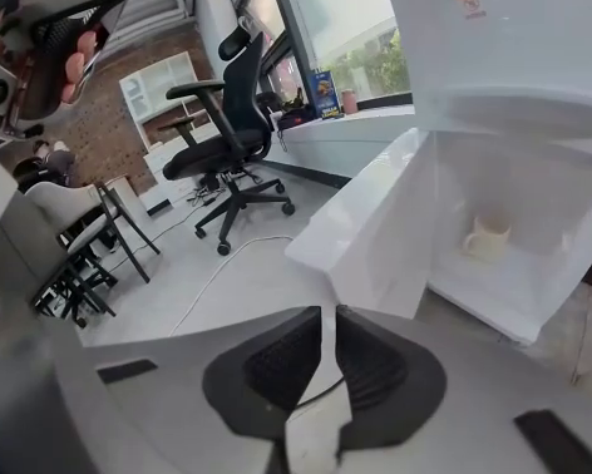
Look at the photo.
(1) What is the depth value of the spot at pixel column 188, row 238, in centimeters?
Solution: About 134.3 centimeters
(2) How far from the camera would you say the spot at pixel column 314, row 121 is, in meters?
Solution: About 1.169 meters
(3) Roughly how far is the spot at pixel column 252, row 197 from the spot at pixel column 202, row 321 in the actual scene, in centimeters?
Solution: About 68.9 centimeters
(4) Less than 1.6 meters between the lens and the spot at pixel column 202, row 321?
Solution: Yes
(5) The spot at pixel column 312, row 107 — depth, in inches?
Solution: About 47.6 inches
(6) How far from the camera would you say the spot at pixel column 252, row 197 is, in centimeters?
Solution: About 108.8 centimeters
